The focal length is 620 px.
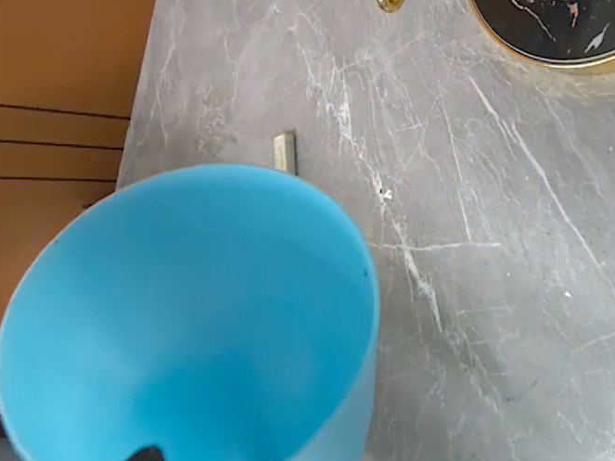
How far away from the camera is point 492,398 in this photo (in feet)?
1.097

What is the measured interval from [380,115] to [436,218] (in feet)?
0.257

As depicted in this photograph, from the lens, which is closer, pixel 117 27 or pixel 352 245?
pixel 352 245

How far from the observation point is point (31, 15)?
69.1 cm

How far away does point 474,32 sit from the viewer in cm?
33.6

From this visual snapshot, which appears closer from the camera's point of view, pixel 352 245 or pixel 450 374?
pixel 352 245

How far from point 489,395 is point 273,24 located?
31.4cm

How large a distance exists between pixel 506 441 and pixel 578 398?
0.051 meters

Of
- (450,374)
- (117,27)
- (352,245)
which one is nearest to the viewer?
(352,245)

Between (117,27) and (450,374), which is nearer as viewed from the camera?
(450,374)

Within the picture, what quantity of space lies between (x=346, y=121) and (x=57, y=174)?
453 millimetres

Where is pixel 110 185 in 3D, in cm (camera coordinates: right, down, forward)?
(-21.9, -5.7, 81.2)

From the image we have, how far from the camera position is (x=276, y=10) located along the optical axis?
0.497 m

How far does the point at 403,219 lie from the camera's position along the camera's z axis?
386 mm

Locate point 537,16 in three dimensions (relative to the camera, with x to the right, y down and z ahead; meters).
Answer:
(0.111, -0.097, 0.279)

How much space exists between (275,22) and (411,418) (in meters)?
0.295

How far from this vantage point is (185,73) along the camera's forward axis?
0.618 metres

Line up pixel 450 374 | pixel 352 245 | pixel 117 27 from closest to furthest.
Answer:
pixel 352 245
pixel 450 374
pixel 117 27

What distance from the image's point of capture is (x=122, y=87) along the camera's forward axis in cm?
77.0

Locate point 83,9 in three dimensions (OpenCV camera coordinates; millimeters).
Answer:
(-229, -223, 712)

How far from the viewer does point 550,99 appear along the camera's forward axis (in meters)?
0.297

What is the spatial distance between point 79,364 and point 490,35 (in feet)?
0.736

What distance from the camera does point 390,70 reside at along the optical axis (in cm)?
39.4
